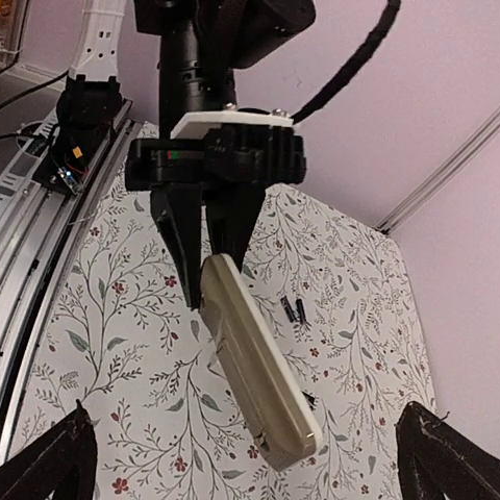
Relative to the end effector, the floral cloth @ 125,349 falls on the left.
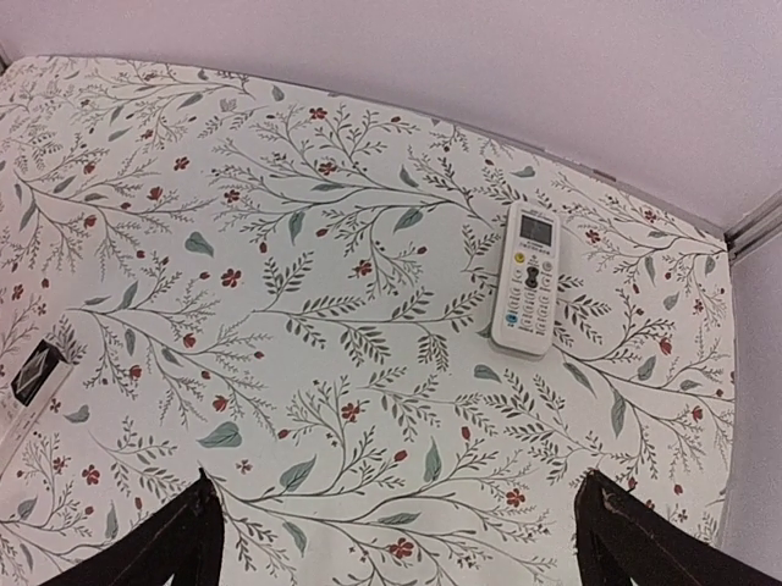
Relative to the end effector, the floral cloth @ 257,261 falls on the left.
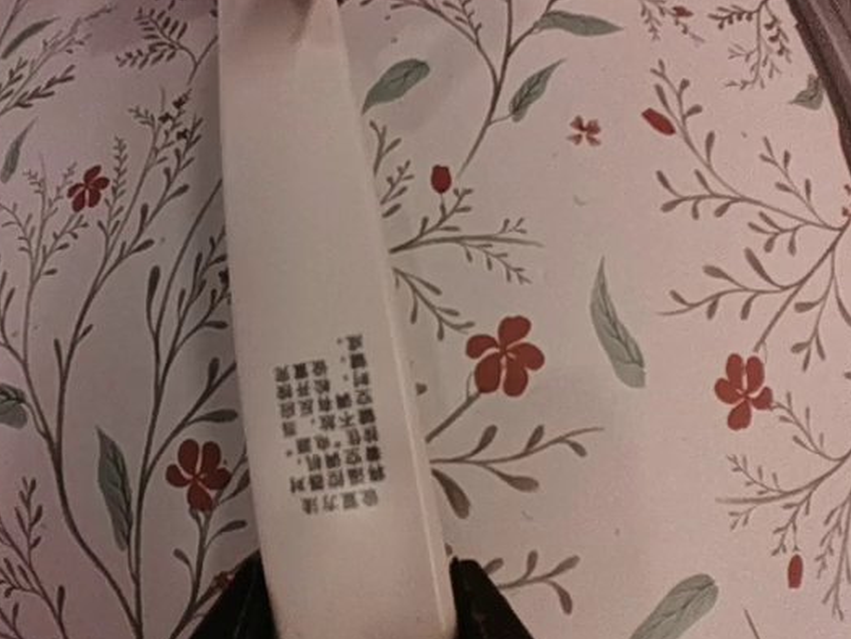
Relative to the end effector, the floral cloth @ 641,318 falls on the right.
